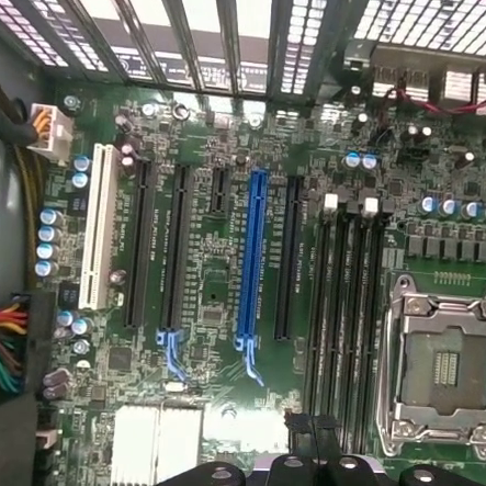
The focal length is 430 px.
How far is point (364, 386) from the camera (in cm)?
24.3
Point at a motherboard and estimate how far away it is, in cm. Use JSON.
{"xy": [250, 262], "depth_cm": 23.8}
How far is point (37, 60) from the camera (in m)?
0.216
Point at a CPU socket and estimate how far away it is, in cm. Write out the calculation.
Position in the image: (445, 391)
Edges: (444, 443), (451, 296)
Size in the image = √((451 − 444)² + (443 − 296)²) = 147 px
Physical size ≈ 8.4 cm
Depth = focal length × physical size ÷ size in the image = 430 × 8.4 ÷ 147 = 24.6 cm
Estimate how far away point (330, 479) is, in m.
0.096
